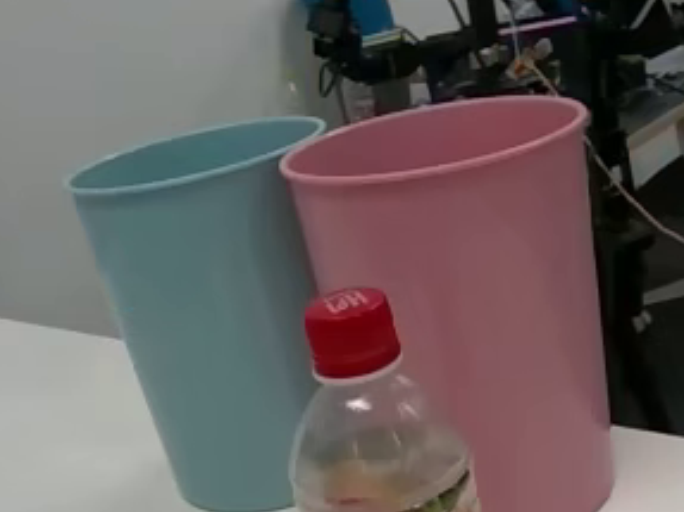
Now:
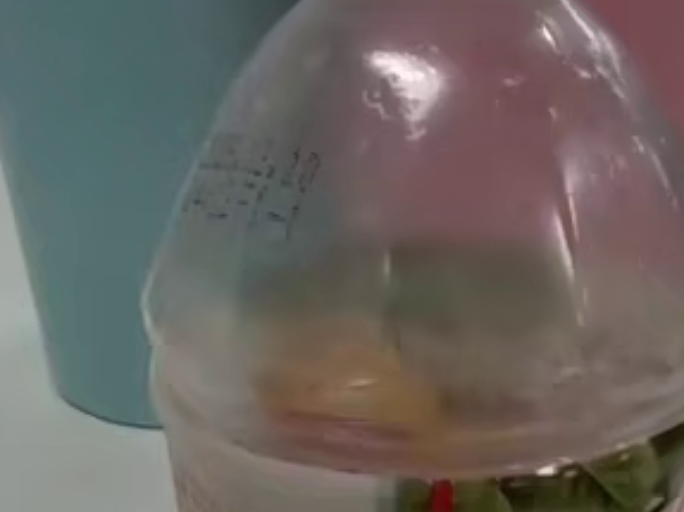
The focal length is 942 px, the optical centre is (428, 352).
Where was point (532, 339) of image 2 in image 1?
[399, 476]
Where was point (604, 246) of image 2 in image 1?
[414, 447]
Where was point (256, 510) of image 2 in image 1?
out of view
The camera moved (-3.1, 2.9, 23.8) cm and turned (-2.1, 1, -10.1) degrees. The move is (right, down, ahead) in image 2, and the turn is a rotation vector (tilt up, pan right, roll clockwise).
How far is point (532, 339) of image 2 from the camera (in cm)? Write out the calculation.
Same point in image 1: (399, 476)
Lens distortion: small
With the camera's turn undone = (399, 476) rotated by (2.1, -1, 10.1) degrees = (365, 433)
Parallax in x = 365 - 532 = -167 px
Pixels from centre = 365 - 428 = -63 px
Depth = (focal length × move right - pixels from centre × move ahead) / parallax = (942 × (-3.1) - (-63) × 23.8) / (-167) = (-2920.2 - (-1499.4)) / (-167) = -1420.8 / (-167) = 8.5 cm
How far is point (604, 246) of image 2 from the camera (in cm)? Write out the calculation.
Same point in image 1: (414, 447)
Lens distortion: small
With the camera's turn undone = (414, 447) rotated by (2.1, -1, 10.1) degrees = (384, 407)
Parallax in x = 384 - 604 = -220 px
Pixels from centre = 384 - 428 = -44 px
Depth = (focal length × move right - pixels from centre × move ahead) / parallax = (942 × (-3.1) - (-44) × 23.8) / (-220) = (-2920.2 - (-1047.2)) / (-220) = -1873 / (-220) = 8.5 cm
